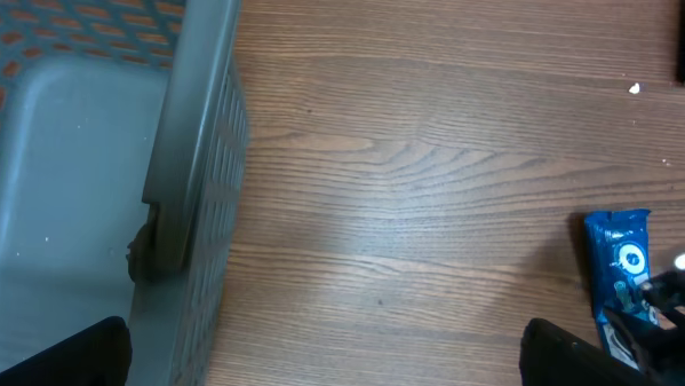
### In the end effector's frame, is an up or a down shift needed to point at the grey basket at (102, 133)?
down

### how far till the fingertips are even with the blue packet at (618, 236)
244 mm

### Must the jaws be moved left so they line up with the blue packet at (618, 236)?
no

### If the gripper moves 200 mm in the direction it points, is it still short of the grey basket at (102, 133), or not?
yes

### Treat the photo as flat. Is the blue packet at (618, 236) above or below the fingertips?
above

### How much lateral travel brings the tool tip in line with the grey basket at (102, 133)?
230 mm to the left

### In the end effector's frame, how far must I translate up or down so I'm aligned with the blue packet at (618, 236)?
114 mm down

